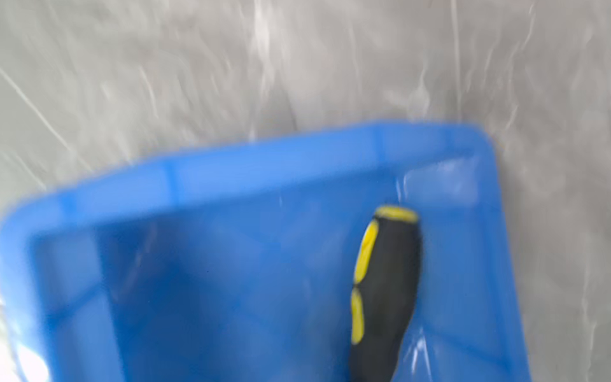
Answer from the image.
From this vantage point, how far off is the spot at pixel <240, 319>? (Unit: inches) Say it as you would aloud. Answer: Seven inches.
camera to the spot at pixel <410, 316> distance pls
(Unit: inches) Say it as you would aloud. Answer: Seven inches.
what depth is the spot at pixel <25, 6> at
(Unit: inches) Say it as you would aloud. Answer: Six inches.
